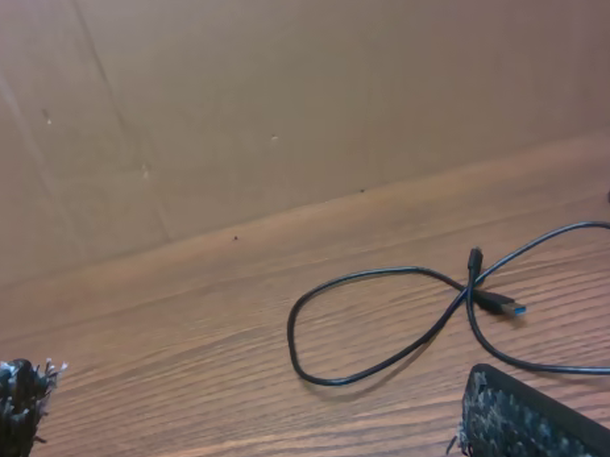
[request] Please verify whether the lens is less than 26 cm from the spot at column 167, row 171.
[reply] no
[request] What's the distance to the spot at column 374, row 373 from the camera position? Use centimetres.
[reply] The range from the camera to the spot at column 374, row 373 is 33.2 cm.
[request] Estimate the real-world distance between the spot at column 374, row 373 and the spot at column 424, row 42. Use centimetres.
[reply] The distance separating the spot at column 374, row 373 and the spot at column 424, row 42 is roughly 42.7 cm.
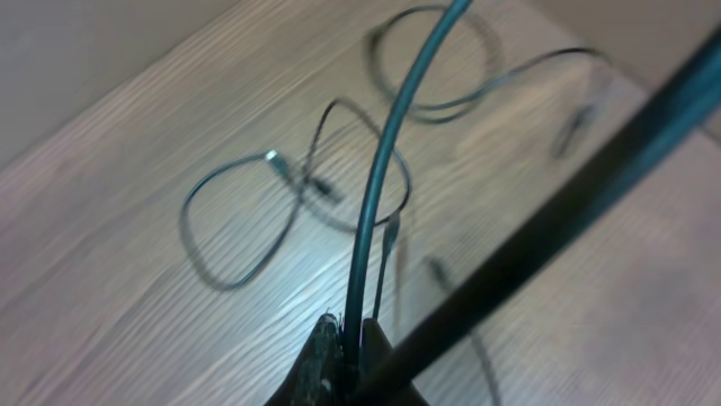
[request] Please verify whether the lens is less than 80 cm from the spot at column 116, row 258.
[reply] yes
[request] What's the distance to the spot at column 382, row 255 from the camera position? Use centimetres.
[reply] The range from the camera to the spot at column 382, row 255 is 42.1 cm.
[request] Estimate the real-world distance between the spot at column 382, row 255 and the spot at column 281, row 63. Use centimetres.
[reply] The distance separating the spot at column 382, row 255 and the spot at column 281, row 63 is roughly 29.5 cm.
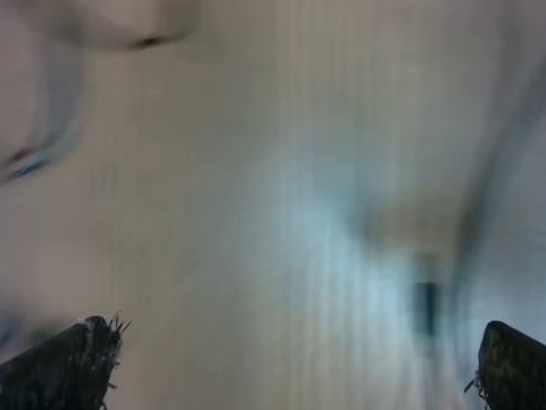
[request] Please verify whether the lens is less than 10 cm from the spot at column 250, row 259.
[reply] no
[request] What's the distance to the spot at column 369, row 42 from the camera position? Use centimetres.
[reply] The range from the camera to the spot at column 369, row 42 is 19.4 cm.
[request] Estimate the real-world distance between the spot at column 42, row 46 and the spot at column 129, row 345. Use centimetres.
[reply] The distance separating the spot at column 42, row 46 and the spot at column 129, row 345 is roughly 24.6 cm.
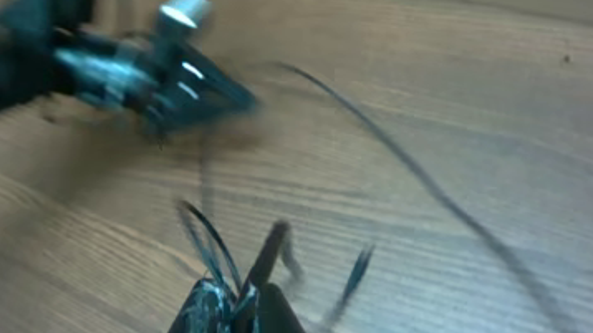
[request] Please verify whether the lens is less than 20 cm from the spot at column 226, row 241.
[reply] no
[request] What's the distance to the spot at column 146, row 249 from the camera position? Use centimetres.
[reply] The range from the camera to the spot at column 146, row 249 is 53.8 cm.
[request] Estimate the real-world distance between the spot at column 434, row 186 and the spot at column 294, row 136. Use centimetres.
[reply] The distance separating the spot at column 434, row 186 and the spot at column 294, row 136 is roughly 14.9 cm.
